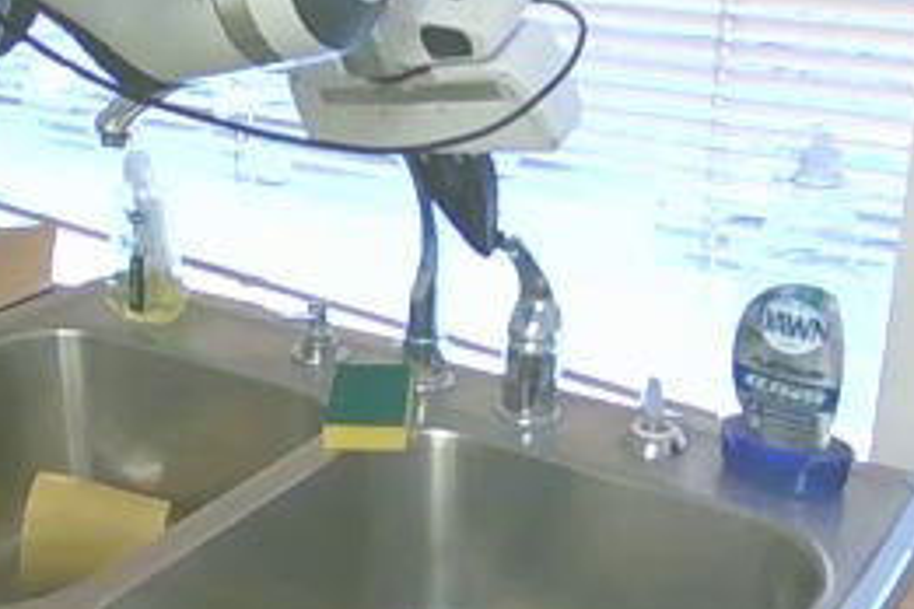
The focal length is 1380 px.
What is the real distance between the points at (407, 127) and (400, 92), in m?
0.03
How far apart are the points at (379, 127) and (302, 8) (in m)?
0.21
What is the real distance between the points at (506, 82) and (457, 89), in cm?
4.7
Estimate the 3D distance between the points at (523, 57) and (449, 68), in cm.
4.4
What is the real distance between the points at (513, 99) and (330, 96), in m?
0.14
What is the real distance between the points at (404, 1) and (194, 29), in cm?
13.6
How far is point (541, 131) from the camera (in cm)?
81.9
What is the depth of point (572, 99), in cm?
82.4
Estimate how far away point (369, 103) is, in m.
0.88
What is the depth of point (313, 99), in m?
0.91
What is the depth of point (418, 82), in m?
0.85
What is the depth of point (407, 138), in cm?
88.8
